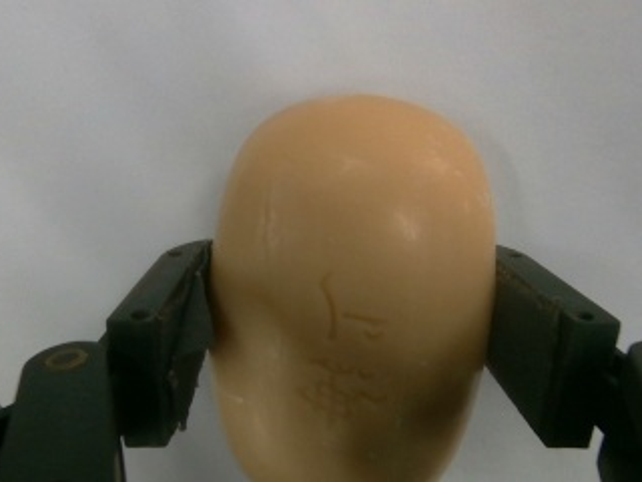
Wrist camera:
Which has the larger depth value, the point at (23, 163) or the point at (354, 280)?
point at (23, 163)
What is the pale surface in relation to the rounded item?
The pale surface is behind the rounded item.
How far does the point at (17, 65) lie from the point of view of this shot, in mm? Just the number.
105
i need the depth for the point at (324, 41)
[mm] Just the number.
105
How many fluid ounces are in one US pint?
16 fluid ounces
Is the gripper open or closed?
The gripper is closed on an object, with its fingers held apart by it.
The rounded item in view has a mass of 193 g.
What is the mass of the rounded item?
193 g
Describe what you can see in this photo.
A smooth, rounded tan object that looks like a bar of soap sits between two dark gripper fingers. It has faint marks engraved on its surface. The background is a plain, pale surface.
